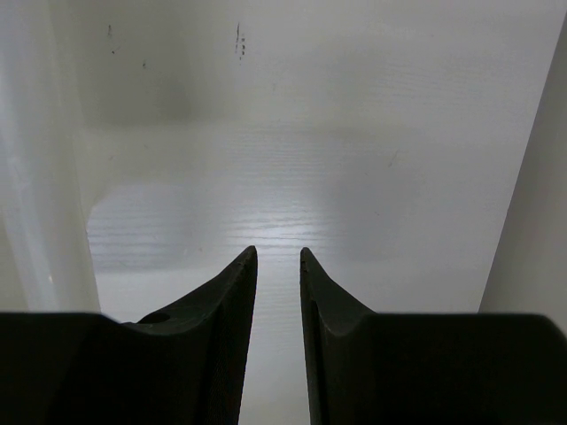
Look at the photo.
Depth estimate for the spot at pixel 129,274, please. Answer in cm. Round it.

It's roughly 24 cm from the lens.

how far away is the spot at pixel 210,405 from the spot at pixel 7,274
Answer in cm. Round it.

Roughly 21 cm.

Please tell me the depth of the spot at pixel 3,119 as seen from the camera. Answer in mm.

183 mm.

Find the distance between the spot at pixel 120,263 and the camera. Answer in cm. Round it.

Its depth is about 23 cm.

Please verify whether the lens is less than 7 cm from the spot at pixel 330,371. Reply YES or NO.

YES

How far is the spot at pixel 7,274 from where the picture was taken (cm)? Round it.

It's 22 cm away.

